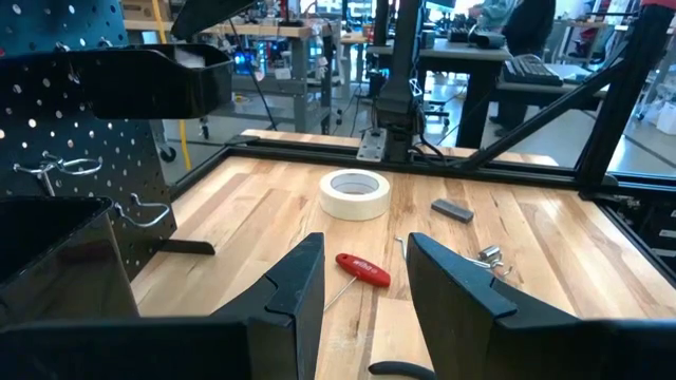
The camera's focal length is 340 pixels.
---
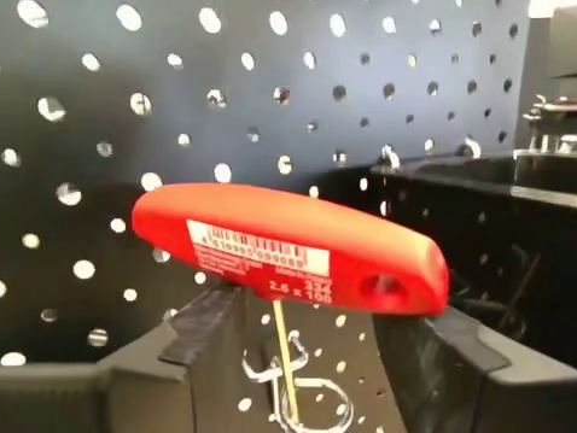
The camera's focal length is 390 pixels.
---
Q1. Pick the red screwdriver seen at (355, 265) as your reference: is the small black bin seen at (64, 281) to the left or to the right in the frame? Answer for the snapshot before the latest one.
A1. Left

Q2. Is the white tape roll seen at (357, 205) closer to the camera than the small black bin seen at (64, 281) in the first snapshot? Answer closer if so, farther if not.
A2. Farther

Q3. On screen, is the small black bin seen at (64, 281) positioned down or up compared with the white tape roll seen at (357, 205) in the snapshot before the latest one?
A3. Down

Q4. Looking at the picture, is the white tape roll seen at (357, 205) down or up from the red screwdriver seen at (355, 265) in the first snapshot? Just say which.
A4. Up

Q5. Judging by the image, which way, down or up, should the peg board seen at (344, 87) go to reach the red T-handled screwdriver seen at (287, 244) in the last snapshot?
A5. Down

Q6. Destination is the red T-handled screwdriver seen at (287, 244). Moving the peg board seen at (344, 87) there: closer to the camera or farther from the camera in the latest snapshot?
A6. Closer

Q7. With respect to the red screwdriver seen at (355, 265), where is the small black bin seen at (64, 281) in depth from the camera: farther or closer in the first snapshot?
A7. Closer

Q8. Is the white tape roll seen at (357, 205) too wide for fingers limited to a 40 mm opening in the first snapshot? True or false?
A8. True

